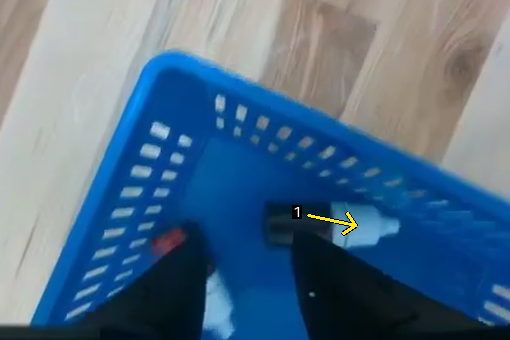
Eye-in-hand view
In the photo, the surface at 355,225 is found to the right of the gripper.
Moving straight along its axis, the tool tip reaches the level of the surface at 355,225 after 28 mm.
